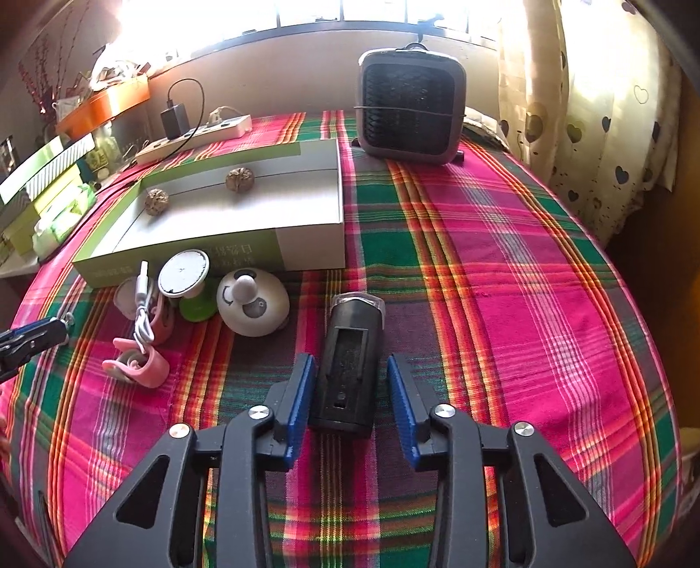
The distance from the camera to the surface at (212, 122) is 38.1 centimeters.
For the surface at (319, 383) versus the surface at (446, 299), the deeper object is the surface at (446, 299).
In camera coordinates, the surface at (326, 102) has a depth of 49.6 centimeters.
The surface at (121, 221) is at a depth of 20.6 centimeters.
